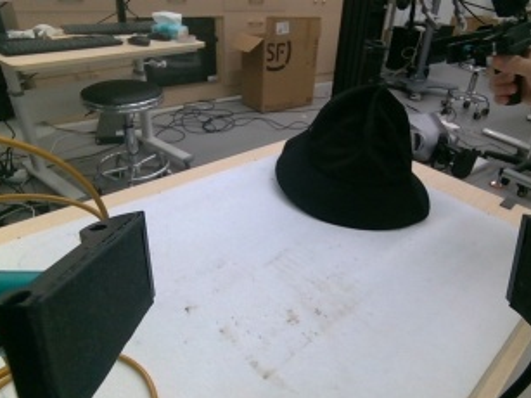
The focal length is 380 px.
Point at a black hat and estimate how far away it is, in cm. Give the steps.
Pixel: (346, 179)
Opposite edges: (279, 183), (410, 149)
Apparent size = √((410 - 279)² + (183 - 149)²) = 135 px
Real size ≈ 21.8 cm
Depth = focal length × real size / apparent size = 380 × 21.8 / 135 = 61.4 cm
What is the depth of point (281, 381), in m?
0.353
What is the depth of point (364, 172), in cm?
57.4
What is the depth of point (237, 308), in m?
0.423
